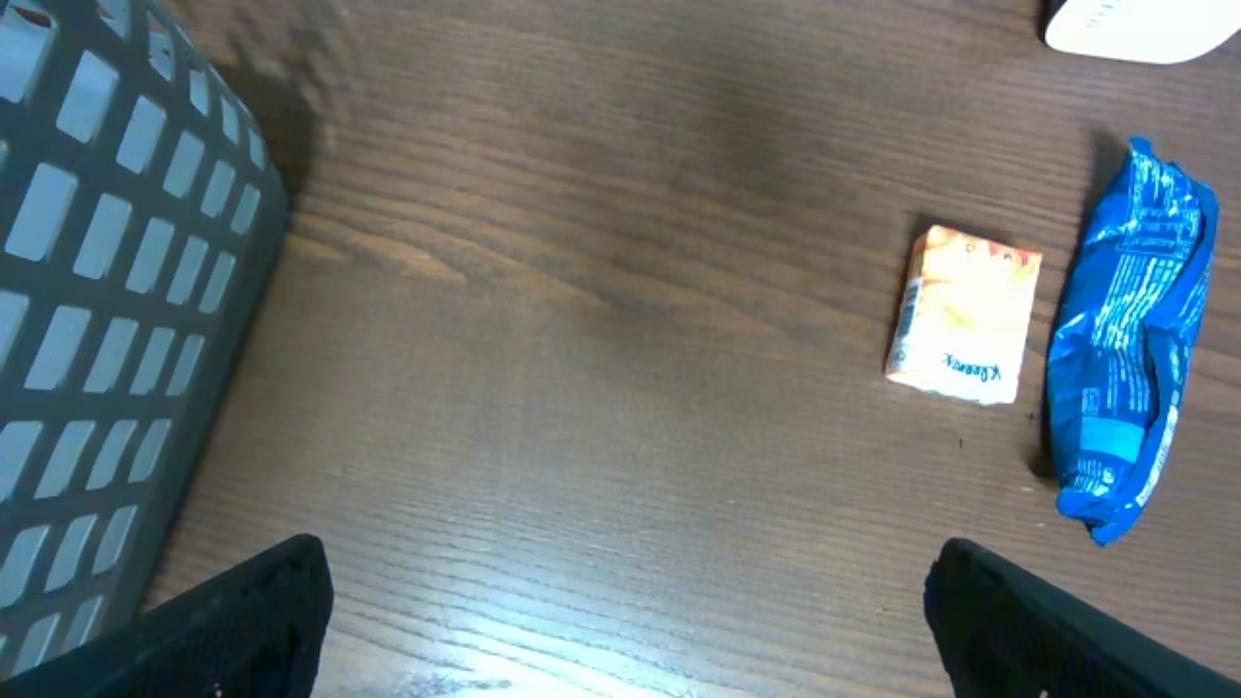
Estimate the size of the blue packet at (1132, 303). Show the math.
Physical size ≈ 17.4 cm
Opposite edges: (1079, 519), (1168, 163)
Size in pixels = √((1168 - 1079)² + (519 - 163)²) = 367 px
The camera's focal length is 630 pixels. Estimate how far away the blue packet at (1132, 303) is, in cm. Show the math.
Distance = focal length × physical size / size in pixels = 630 × 17.4 / 367 = 29.9 cm
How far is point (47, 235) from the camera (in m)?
0.176
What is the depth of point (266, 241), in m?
0.303
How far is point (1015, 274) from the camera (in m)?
0.295
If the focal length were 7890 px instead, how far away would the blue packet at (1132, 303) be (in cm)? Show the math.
Distance = focal length × physical size / size in pixels = 7890 × 17.4 / 367 = 374.1 cm
